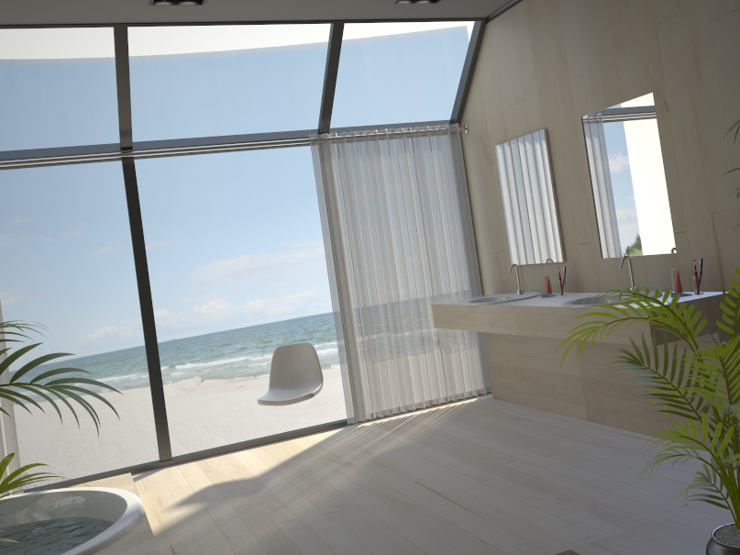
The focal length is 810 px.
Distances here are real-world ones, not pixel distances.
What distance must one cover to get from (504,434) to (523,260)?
128cm

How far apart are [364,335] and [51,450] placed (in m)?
10.8

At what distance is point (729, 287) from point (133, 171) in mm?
4196

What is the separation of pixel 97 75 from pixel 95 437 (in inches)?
261

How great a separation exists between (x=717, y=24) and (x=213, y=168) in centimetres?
1294

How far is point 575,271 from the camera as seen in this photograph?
16.8ft

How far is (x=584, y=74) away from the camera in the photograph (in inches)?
186

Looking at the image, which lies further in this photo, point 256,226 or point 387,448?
point 256,226

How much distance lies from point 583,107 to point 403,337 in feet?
7.04

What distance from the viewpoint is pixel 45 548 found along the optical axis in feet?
13.3

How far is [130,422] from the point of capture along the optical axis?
15.3m

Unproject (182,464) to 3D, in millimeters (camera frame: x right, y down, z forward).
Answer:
(-1228, 1221, 5483)

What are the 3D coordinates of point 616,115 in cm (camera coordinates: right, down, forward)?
(140, -92, 451)

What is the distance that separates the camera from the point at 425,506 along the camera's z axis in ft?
12.6

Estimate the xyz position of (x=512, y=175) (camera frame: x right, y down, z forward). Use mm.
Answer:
(995, -712, 5610)

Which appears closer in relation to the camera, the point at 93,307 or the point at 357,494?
the point at 357,494

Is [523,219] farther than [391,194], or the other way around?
[391,194]

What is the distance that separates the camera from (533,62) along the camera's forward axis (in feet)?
17.1

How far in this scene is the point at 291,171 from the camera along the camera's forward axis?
16.0 meters

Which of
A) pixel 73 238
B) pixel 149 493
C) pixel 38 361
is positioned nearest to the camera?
pixel 38 361

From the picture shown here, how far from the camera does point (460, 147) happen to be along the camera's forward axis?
6.14 meters

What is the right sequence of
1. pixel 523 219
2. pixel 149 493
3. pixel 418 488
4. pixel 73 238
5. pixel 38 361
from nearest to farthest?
pixel 38 361 → pixel 418 488 → pixel 149 493 → pixel 523 219 → pixel 73 238

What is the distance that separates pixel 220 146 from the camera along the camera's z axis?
5.52 m
